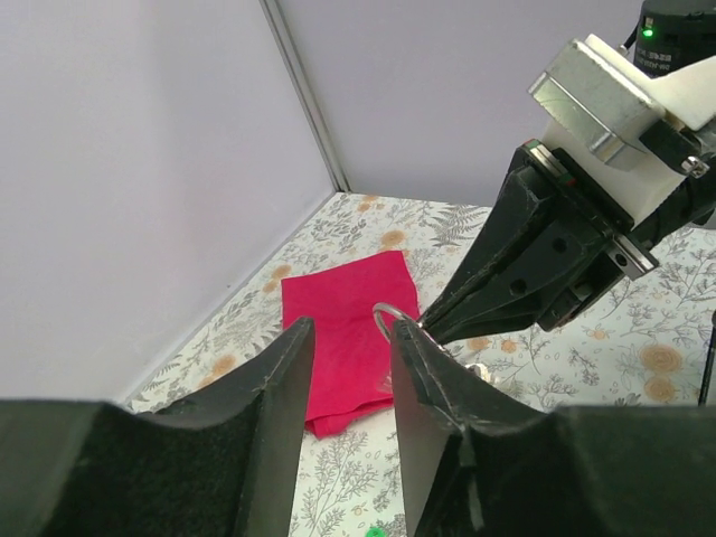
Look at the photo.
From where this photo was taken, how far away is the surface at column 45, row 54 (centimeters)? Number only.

55.3

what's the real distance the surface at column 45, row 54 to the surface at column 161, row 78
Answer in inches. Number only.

6.0

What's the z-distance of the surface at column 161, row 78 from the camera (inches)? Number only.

26.4

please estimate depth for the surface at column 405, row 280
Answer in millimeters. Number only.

683

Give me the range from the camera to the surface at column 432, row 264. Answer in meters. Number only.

0.712

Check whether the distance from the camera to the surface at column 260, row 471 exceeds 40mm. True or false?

true

